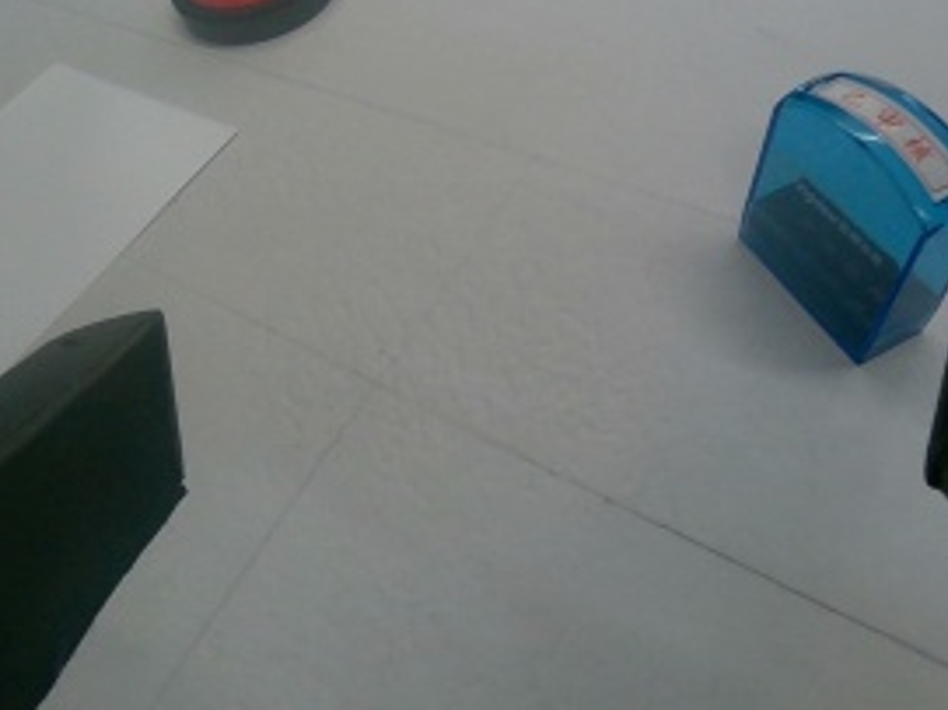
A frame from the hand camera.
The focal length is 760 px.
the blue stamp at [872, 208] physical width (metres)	0.056
